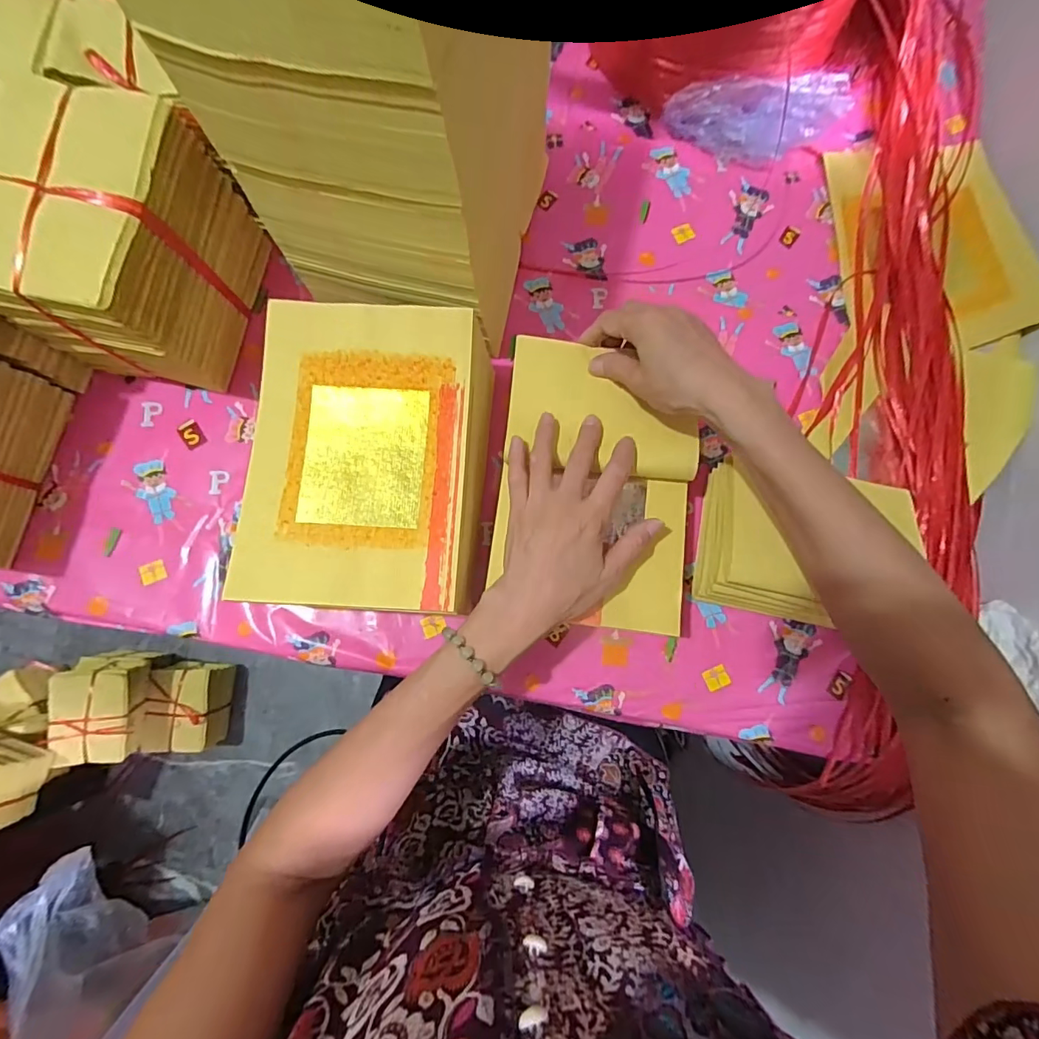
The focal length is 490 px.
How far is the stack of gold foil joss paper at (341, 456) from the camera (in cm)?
40.6
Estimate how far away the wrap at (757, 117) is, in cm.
49.8
